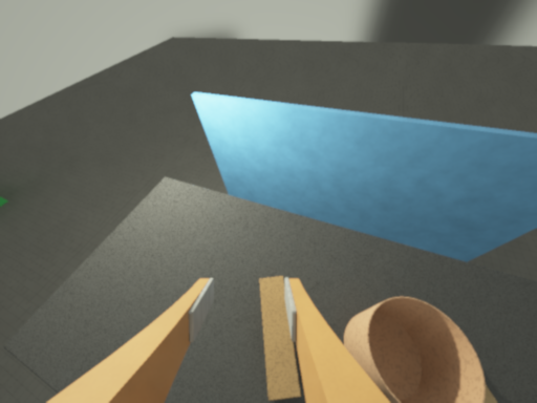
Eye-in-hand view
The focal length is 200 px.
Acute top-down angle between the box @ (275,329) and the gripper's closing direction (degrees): 84
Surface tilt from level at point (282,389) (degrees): 0
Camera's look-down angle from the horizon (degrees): 53
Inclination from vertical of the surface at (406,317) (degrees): 0
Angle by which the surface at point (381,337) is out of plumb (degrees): 90
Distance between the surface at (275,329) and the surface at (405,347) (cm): 23.8
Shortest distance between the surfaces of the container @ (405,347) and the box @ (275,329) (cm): 9.2
